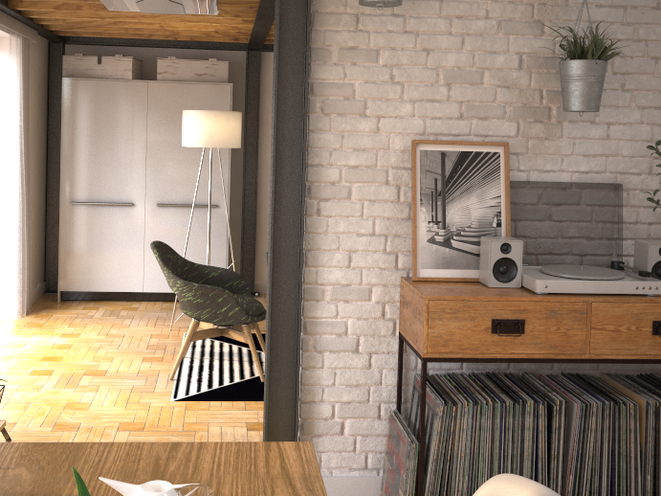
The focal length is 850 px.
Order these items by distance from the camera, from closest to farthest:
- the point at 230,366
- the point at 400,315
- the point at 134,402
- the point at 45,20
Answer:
the point at 400,315
the point at 134,402
the point at 230,366
the point at 45,20

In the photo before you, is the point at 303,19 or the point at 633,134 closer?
the point at 303,19

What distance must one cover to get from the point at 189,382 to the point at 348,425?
6.17 feet

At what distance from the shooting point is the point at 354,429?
3.69m

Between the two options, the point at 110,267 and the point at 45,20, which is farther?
the point at 110,267

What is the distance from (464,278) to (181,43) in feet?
17.1

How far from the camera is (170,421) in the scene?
15.1ft

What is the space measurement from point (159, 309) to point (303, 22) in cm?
449

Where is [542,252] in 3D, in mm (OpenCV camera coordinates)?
(901, 15, 3659)

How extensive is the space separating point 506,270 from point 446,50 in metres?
0.95

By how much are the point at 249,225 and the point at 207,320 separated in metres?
2.91

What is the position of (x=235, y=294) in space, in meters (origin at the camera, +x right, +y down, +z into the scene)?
(-0.64, 0.31, 5.76)

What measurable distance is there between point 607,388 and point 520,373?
1.21ft

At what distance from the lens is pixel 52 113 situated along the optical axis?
7.80 meters

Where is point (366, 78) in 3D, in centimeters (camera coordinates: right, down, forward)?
(15, -70, 350)

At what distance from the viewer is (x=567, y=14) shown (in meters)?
3.57

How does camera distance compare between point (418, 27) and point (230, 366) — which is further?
point (230, 366)

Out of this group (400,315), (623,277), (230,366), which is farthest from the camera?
(230,366)

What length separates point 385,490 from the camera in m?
3.59

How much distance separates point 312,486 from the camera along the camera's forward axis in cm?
195

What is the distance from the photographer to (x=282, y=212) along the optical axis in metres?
3.49

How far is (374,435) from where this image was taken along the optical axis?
12.2 feet

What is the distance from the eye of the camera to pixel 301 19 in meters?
3.40
